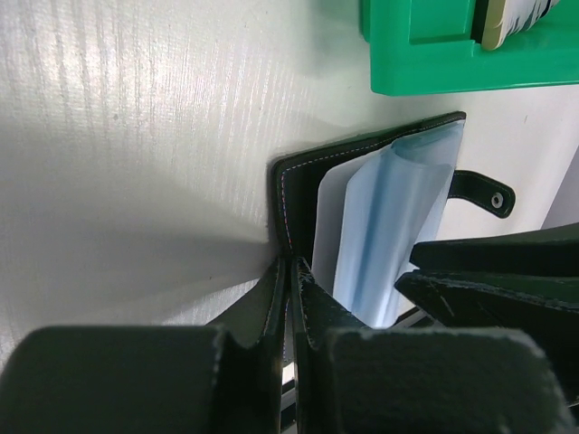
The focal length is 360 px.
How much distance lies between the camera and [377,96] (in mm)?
146

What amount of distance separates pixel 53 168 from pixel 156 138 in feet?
0.085

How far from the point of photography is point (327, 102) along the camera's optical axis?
0.129 metres

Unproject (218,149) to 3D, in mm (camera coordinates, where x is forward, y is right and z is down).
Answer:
(105, -26, -22)

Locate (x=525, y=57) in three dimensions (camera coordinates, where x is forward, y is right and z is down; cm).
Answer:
(9.7, 6.6, -4.8)

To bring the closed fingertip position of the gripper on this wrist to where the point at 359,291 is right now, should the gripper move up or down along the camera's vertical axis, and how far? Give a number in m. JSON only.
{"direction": "down", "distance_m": 0.026}

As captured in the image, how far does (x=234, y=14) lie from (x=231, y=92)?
0.021 m

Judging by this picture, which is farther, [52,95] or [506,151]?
[506,151]

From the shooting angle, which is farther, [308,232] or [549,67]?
[308,232]

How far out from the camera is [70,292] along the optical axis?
9.1 cm

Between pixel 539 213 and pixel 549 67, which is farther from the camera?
pixel 539 213

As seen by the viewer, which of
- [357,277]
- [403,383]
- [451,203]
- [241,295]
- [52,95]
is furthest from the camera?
[451,203]

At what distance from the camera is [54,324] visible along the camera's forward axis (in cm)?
9.1

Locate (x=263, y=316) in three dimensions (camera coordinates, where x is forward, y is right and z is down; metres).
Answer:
(0.080, -0.009, 0.024)

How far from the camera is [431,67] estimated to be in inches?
3.90

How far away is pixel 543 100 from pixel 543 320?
0.959 ft

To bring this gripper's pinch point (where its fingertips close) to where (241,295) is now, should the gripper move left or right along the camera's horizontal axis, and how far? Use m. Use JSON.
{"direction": "left", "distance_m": 0.024}

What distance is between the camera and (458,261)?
0.184 meters

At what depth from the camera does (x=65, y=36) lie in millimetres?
69

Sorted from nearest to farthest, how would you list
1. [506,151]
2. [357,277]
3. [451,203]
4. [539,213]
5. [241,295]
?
[241,295], [357,277], [451,203], [506,151], [539,213]

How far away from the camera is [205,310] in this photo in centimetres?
12.8

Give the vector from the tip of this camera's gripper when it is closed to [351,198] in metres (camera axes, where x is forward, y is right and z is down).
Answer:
(0.001, 0.024, -0.026)

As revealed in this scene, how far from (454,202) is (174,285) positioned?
0.239 m

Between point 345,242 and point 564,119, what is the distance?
0.429 metres

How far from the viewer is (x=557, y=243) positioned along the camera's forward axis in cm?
15.7

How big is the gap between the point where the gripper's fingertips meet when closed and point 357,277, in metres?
0.054

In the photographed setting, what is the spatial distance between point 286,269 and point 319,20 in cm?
8.6
